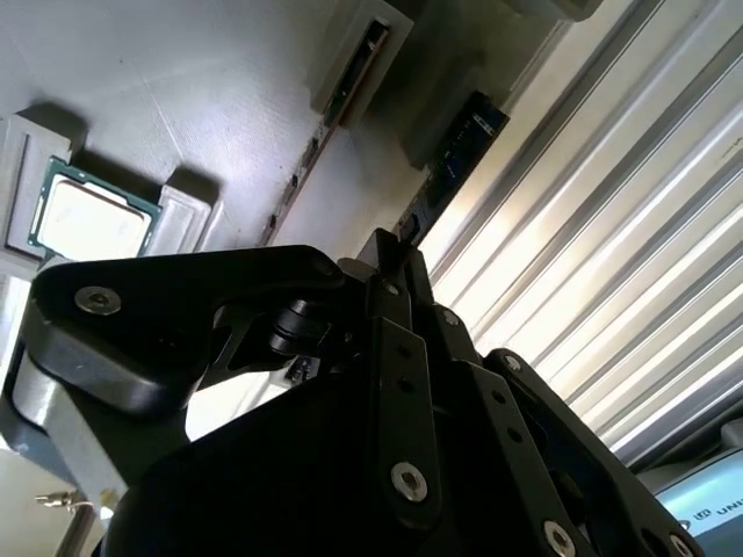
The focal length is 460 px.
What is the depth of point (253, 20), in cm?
14.1
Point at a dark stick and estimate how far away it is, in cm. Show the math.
Location: (461, 138)
Edge pixels: (399, 233), (492, 104)
Apparent size = √((492 − 399)² + (233 − 104)²) = 159 px
Real size ≈ 5.0 cm
Distance from the camera = focal length × real size ÷ apparent size = 460 × 5.0 ÷ 159 = 14.5 cm
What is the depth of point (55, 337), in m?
0.066
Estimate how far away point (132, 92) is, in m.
0.150
